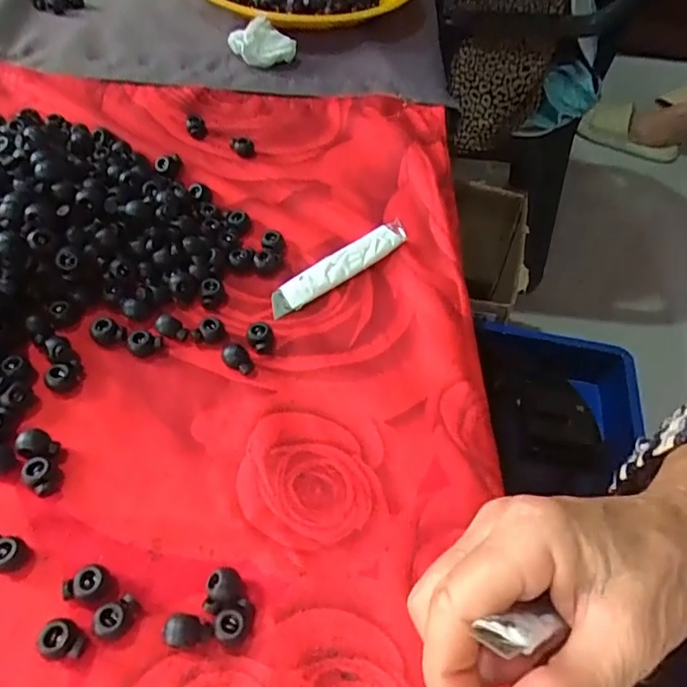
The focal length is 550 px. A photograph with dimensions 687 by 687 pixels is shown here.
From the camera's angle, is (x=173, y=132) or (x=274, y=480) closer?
(x=274, y=480)

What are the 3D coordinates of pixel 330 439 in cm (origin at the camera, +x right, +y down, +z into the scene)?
(-0.7, 5.1, 29.1)

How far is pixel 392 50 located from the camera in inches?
19.59

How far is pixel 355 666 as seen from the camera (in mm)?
233

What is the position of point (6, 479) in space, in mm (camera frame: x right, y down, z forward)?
(-163, 65, 266)

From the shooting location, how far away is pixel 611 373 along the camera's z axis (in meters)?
0.676

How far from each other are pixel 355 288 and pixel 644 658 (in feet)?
0.785

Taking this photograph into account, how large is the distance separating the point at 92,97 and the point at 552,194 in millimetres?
803

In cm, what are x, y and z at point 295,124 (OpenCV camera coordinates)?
(-4.0, -18.5, 46.7)

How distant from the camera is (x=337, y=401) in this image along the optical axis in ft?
1.007

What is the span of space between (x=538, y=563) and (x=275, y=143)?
37.5 cm

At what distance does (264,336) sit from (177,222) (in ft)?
0.325

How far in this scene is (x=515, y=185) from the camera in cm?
96.9

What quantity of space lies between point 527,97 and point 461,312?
554 mm

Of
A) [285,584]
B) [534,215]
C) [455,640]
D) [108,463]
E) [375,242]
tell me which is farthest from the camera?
[534,215]

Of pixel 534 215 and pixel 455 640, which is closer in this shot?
pixel 455 640

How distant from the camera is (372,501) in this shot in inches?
10.69

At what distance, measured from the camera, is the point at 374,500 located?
27.2 cm

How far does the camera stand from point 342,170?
0.428 m

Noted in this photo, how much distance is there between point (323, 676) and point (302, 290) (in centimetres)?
21.0

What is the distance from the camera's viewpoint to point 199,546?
261mm

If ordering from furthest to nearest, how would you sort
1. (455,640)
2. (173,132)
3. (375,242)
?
(173,132)
(375,242)
(455,640)
